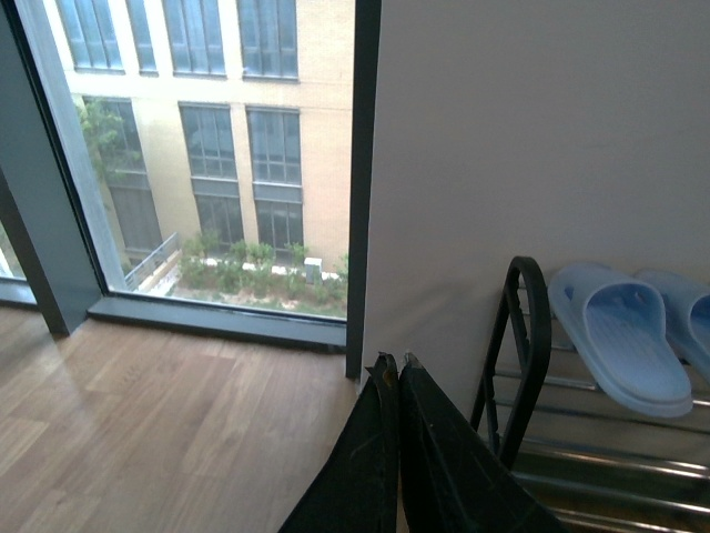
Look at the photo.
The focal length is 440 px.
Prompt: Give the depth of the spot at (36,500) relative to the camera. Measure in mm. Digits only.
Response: 787

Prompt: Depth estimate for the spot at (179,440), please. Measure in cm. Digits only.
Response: 89.2

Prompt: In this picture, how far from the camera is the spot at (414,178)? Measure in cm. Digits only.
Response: 54.1

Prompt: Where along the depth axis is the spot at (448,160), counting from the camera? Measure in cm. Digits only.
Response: 52.2

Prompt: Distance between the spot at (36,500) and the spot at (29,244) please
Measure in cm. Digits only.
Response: 55.8

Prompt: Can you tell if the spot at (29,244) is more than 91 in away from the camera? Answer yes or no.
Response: No.

